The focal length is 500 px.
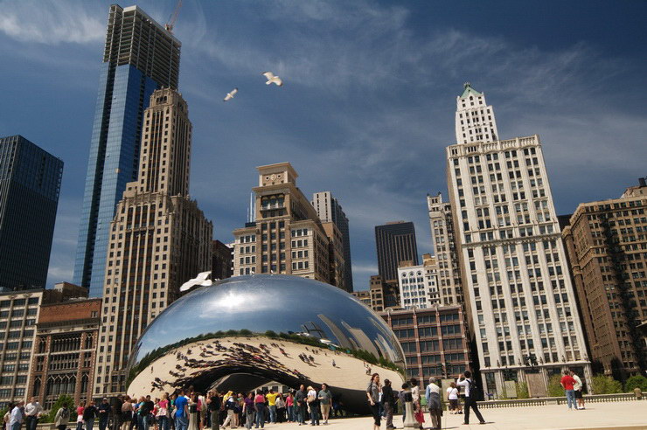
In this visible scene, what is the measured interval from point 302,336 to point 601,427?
1037 centimetres

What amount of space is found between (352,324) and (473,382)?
17.4 feet

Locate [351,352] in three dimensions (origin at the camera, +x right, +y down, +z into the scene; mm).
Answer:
(1109, 5376, 19406)

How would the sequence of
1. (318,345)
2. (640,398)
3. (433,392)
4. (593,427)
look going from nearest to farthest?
(593,427)
(433,392)
(318,345)
(640,398)

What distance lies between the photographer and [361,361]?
19500mm

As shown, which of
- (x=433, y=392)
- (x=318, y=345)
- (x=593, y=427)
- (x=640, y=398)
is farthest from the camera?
(x=640, y=398)

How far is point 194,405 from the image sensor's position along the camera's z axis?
17.5 meters

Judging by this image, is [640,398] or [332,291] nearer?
[332,291]

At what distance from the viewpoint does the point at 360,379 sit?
64.2 feet

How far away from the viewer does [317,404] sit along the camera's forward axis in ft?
62.6

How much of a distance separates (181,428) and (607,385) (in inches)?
2449

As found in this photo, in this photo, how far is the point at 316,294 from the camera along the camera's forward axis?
827 inches

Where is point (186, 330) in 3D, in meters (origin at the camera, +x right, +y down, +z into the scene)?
(-5.43, 4.60, 19.72)

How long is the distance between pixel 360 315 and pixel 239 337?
5.13m

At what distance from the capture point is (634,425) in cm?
1245

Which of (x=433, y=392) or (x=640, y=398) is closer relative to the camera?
(x=433, y=392)

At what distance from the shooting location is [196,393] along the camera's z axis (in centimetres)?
1803

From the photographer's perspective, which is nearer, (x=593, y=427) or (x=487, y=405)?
(x=593, y=427)

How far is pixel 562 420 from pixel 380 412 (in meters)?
6.48

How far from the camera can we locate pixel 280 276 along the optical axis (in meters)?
22.6

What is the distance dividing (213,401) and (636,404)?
70.5 feet

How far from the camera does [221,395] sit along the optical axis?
68.9ft

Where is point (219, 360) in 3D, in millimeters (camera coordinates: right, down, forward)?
(-4078, 5729, 19562)
